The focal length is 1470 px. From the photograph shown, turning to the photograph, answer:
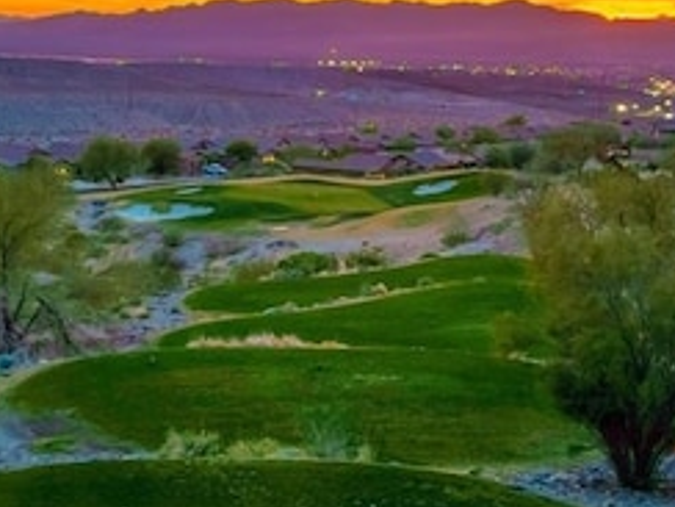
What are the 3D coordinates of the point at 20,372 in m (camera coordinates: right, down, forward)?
(-7.31, 2.75, 33.96)

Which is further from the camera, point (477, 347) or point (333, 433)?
point (477, 347)

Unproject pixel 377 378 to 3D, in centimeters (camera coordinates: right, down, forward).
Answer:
(87, 268, 3157)

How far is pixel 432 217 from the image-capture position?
72.3 m

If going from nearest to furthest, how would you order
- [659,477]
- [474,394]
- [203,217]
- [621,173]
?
[659,477] < [474,394] < [621,173] < [203,217]

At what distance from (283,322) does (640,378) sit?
19.5m

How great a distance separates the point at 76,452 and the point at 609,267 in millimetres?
10337

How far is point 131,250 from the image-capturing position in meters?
68.5

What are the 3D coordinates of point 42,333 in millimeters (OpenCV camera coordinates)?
(-8324, 2271, 41571)

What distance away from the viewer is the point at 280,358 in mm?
33543

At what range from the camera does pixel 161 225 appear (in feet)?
244

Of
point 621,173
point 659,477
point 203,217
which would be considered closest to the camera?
point 659,477

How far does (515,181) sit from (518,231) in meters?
16.0

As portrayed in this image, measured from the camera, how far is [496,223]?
219 ft

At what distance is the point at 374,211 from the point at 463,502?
59940mm

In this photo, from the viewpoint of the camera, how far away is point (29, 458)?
26.4 metres

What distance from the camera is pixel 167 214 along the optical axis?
78.6m

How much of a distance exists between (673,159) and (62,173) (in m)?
43.8

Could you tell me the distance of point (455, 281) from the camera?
5062cm

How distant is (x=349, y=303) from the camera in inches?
1834

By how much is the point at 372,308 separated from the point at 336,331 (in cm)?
443

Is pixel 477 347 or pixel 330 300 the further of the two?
pixel 330 300

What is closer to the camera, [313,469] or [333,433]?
[313,469]
